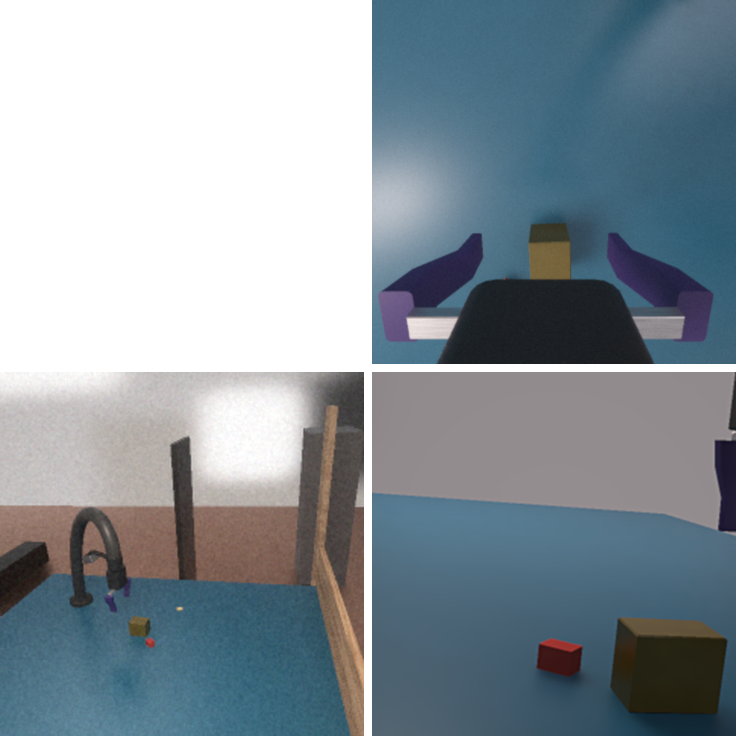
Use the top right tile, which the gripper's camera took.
**Depth estimate for the block near column 549, row 251, please.
A: 228 millimeters
B: 655 millimeters
C: 387 millimeters**
A

**is pixel column 699, row 2 further away than 500 millimeters from cam
A: Yes
B: No**
B

**How far do you reckon pixel column 541, row 215 is from the block near column 549, row 251?
A: 55 millimeters
B: 104 millimeters
C: 197 millimeters**
A

**What's the depth to pixel column 495, row 130?
A: 250 millimeters
B: 387 millimeters**
A

**Distance of pixel column 597, row 21 from the lens?
A: 233 millimeters
B: 507 millimeters**
A

**depth from camera for pixel column 545, row 149
A: 73 millimeters
B: 39 millimeters
C: 257 millimeters
D: 137 millimeters**
C

**Does the gap between the lens and pixel column 480, row 74 exceed 300 millimeters?
A: No
B: Yes**
A

